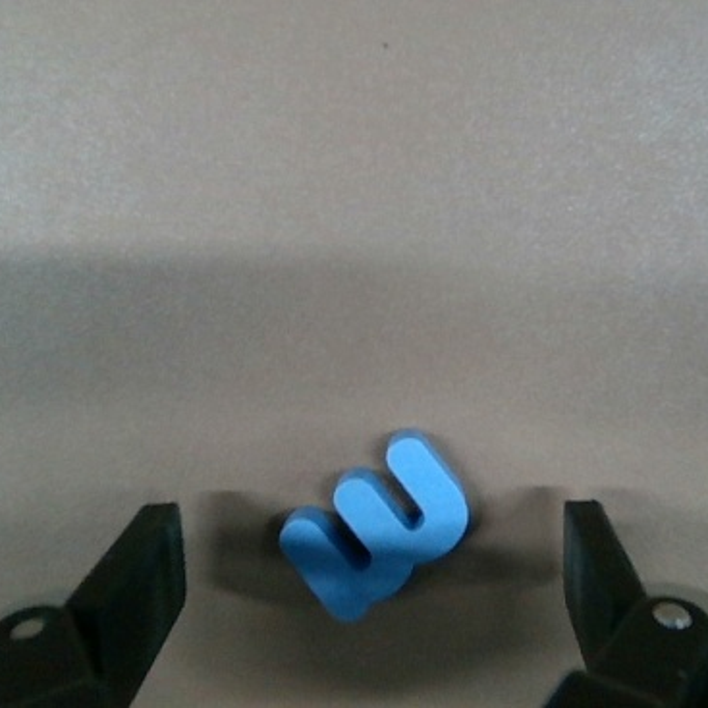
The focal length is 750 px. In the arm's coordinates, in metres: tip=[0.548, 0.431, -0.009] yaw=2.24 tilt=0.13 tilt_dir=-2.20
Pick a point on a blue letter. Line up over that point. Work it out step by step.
Blue letter: at (375, 527)
Where the gripper would land: (373, 519)
Error right in the image ≈ 0.001 m
Error up in the image ≈ 0.002 m
Image right, in the arm's axes = (cos(yaw), sin(yaw)) = (cos(2.24), sin(2.24)) = (-0.620, 0.784)
Image up, in the arm's axes = (-sin(yaw), cos(yaw)) = (-0.784, -0.620)
Move = error right × image right + error up × image up = 0.001 × (-0.620, 0.784) + 0.002 × (-0.784, -0.620) = (-0.002, 0.000) m
Goal = tip + move = (0.548, 0.431) + (-0.002, 0.000) = (0.546, 0.431) m
Distance to move = √((-0.002)² + 0.000²) = 0.002 m
Lined up already (within 0.02 m)? 0.002 < 0.02, so yes
